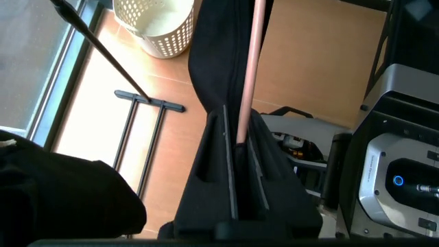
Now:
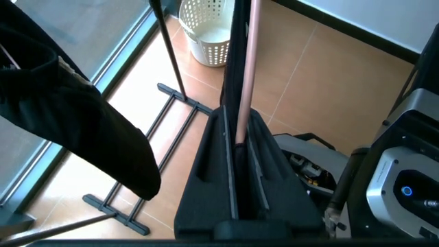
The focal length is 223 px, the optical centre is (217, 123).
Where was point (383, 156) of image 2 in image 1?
[368, 150]
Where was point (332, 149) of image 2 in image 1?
[309, 117]
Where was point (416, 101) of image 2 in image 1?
[392, 79]
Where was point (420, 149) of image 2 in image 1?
[403, 131]
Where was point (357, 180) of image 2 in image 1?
[346, 178]
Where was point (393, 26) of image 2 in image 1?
out of view
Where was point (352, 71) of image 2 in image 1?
[313, 28]
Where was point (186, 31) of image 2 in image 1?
[127, 28]
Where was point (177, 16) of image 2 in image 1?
[113, 10]
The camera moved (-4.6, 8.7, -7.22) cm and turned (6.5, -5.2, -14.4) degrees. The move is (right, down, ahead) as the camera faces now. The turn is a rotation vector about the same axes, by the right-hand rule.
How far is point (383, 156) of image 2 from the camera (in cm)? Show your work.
Same point in image 1: (368, 150)
Lens distortion: small
With the camera's turn undone = (368, 150) rotated by (-6.5, 5.2, 14.4) degrees = (389, 222)
Shift in y = 222 - 156 = 66 px
Pixels from centre = 222 - 123 = 99 px
Depth = (focal length · move down - pixels from centre · move ahead) / shift = (223 · 8.7 - 99 · (-7.22)) / 66 = (1940.1 - (-714.78)) / 66 = 2654.88 / 66 = 40.2 cm
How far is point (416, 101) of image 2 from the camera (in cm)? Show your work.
Same point in image 1: (392, 79)
Lens distortion: small
With the camera's turn undone = (392, 79) rotated by (-6.5, 5.2, 14.4) degrees = (429, 153)
Shift in y = 153 - 101 = 52 px
Pixels from centre = 153 - 123 = 30 px
Depth = (focal length · move down - pixels from centre · move ahead) / shift = (223 · 8.7 - 30 · (-7.22)) / 52 = (1940.1 - (-216.6)) / 52 = 2156.7 / 52 = 41.5 cm
